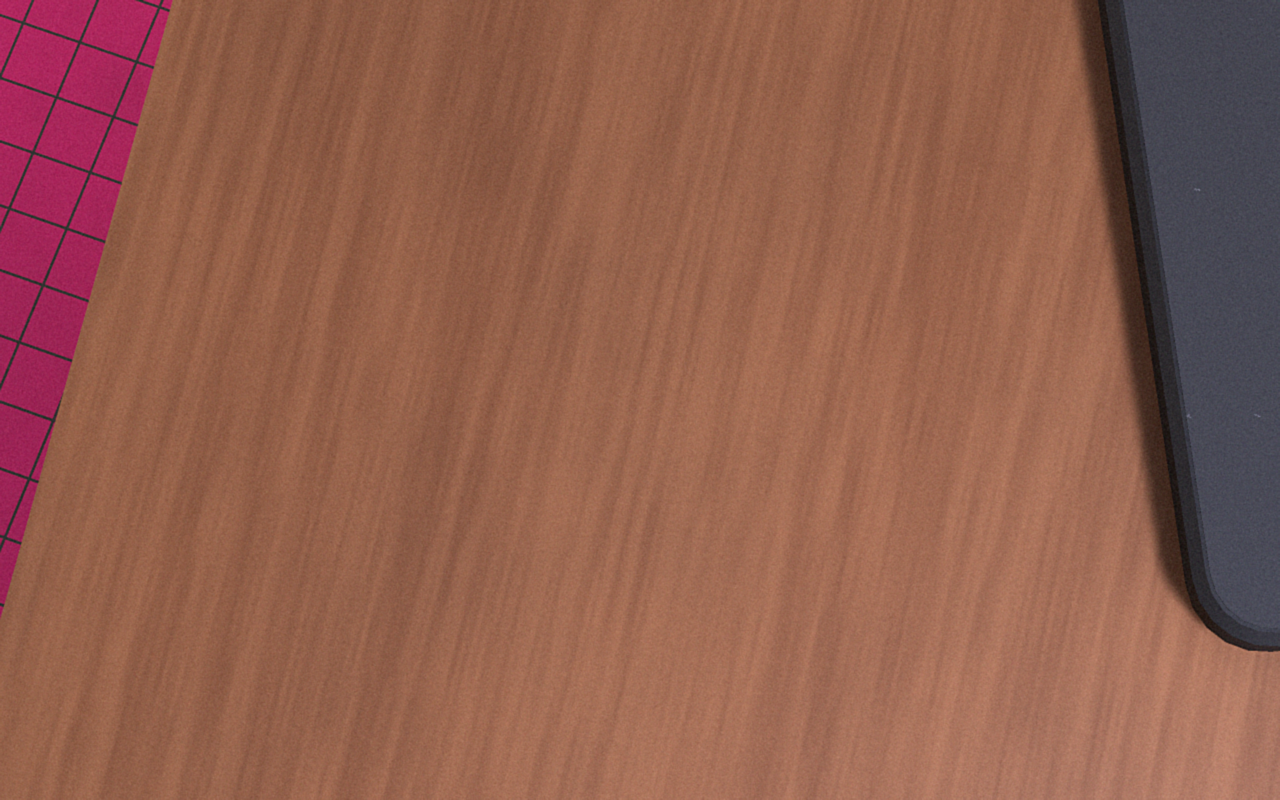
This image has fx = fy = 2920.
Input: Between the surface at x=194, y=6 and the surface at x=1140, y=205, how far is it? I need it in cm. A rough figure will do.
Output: 13
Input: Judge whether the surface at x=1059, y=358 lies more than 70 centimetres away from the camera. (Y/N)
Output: N
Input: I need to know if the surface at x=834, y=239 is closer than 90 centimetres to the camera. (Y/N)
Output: Y
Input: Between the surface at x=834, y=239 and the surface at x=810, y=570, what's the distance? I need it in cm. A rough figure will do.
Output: 4
